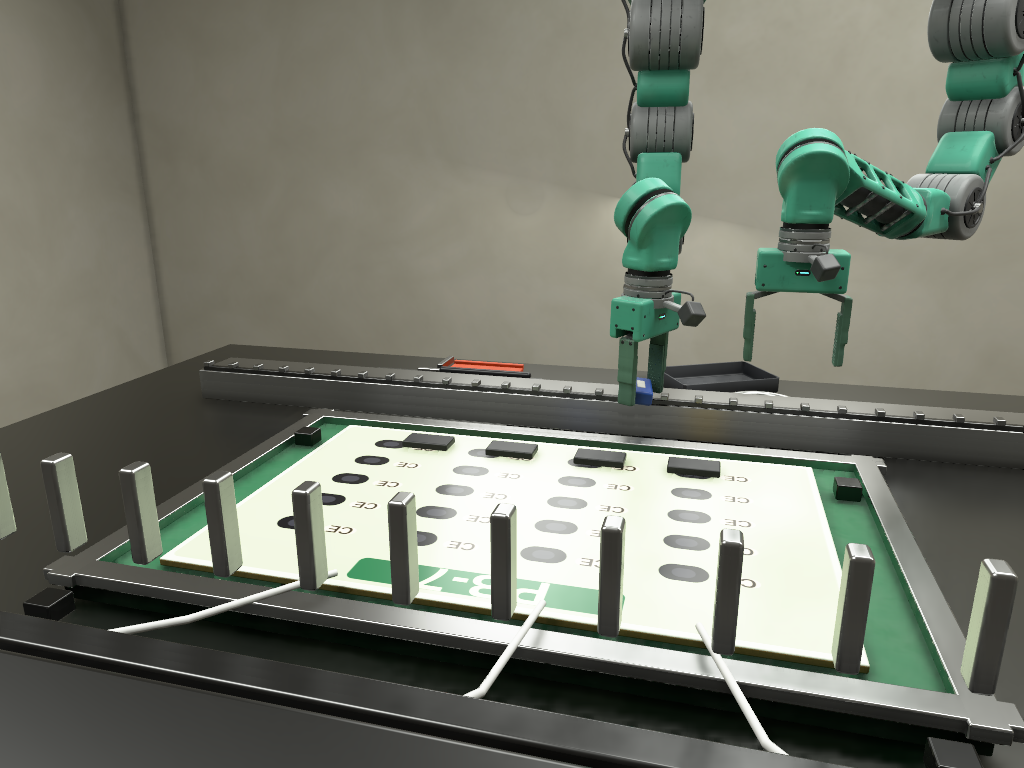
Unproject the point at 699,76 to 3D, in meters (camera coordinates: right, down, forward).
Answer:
(0.629, -1.032, 2.520)

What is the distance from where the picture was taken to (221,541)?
0.313m

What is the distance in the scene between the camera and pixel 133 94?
3087 mm

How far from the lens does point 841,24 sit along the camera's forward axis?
237.3 centimetres

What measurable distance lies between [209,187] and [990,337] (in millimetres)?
2987

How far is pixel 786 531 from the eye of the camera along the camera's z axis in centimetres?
73.2

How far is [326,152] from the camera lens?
9.637 ft

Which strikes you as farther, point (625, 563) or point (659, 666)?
point (625, 563)

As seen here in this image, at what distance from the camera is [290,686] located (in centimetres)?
28.3

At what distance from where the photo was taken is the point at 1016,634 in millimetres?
628

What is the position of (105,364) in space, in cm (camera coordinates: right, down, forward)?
(-165.7, -7.9, 306.2)

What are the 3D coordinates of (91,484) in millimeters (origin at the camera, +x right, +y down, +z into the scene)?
(-520, 124, 929)

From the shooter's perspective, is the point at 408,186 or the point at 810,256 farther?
the point at 408,186

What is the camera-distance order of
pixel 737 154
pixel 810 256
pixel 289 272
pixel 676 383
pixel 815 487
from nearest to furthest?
pixel 815 487
pixel 810 256
pixel 676 383
pixel 737 154
pixel 289 272

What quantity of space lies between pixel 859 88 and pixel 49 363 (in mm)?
2996

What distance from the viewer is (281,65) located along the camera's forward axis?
288.9cm

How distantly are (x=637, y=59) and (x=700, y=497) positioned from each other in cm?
78.7

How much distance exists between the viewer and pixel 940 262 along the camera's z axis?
97.76 inches

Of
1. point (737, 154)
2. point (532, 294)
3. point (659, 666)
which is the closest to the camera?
point (659, 666)

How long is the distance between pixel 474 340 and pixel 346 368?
1739 millimetres

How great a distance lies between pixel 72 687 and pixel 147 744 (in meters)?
0.018

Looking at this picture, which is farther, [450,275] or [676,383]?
[450,275]

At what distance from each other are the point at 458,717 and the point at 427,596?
36.6cm
